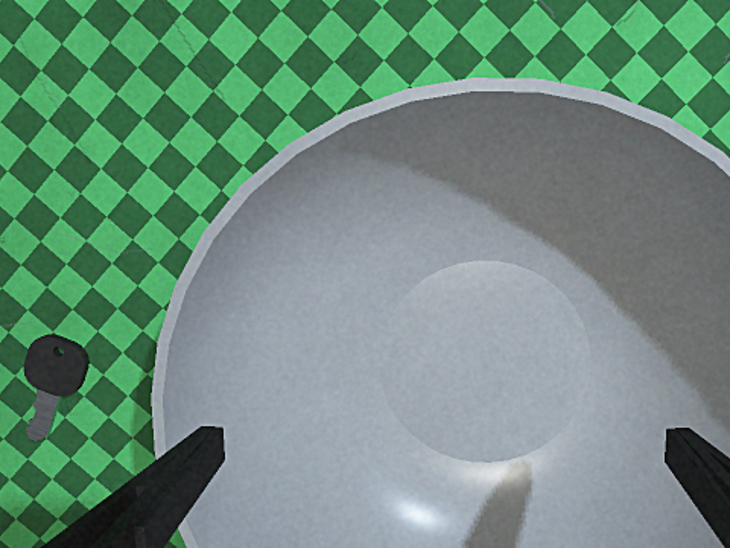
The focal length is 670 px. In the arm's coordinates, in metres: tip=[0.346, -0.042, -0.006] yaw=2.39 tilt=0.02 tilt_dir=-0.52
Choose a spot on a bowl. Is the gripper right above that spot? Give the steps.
Bowl: at (496, 331)
Where the gripper would land: (447, 358)
Error right in the picture ≈ 0.017 m
Error up in the picture ≈ 0.010 m
Picture right, in the arm's axes = (cos(yaw), sin(yaw)) = (cos(2.39), sin(2.39)) = (-0.731, 0.683)
Picture up, in the arm's axes = (-sin(yaw), cos(yaw)) = (-0.683, -0.731)
Move = error right * picture right + error up * picture up = 0.017 * (-0.731, 0.683) + 0.010 * (-0.683, -0.731) = (-0.019, 0.004) m
Target = tip + move = (0.346, -0.042) + (-0.019, 0.004) = (0.327, -0.038) m
Length of the move = sqrt((-0.019)^2 + 0.004^2) = 0.019 m
Lined up (within 0.02 m)? 0.019 < 0.02, so yes
